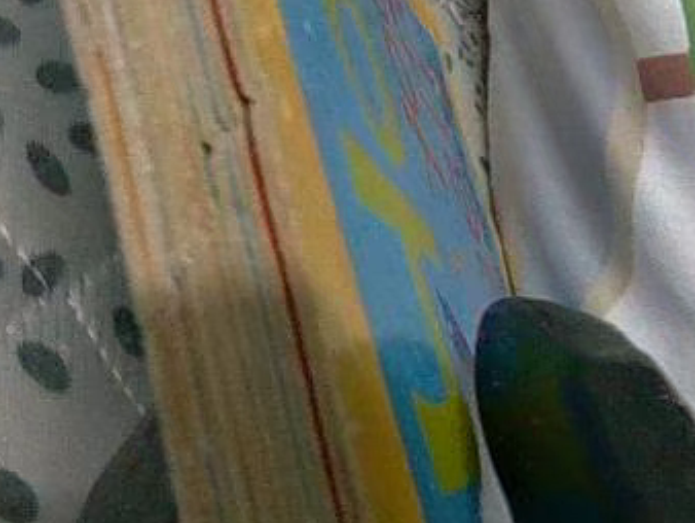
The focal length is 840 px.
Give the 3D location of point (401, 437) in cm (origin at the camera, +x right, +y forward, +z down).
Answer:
(0.5, 7.1, 1.5)

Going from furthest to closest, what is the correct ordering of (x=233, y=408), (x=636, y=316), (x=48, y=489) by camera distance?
1. (x=636, y=316)
2. (x=48, y=489)
3. (x=233, y=408)

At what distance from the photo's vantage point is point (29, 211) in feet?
0.34

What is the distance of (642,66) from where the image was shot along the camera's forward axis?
222mm

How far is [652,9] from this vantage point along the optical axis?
21.9 cm

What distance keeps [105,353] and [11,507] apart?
0.073 feet

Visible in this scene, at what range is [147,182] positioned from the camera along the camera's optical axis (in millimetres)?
64

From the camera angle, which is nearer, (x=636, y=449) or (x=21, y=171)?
(x=636, y=449)

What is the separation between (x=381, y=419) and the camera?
6.8 cm

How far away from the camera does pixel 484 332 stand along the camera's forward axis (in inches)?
3.78

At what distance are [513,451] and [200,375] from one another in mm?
34

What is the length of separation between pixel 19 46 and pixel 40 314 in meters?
0.04

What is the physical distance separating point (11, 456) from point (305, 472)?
4.9 centimetres

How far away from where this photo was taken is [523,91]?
0.835 feet

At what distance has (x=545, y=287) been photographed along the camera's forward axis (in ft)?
0.77

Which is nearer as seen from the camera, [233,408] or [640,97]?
[233,408]

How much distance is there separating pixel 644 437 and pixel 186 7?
50 millimetres

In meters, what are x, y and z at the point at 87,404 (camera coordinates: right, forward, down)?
(-0.032, 0.103, 0.018)

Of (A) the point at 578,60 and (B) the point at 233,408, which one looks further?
(A) the point at 578,60

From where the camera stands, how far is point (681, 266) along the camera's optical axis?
206 millimetres

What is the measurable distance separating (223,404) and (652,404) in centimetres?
3.6

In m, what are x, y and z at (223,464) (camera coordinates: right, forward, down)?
(-0.009, 0.062, 0.015)

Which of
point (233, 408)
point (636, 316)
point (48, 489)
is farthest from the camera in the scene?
point (636, 316)
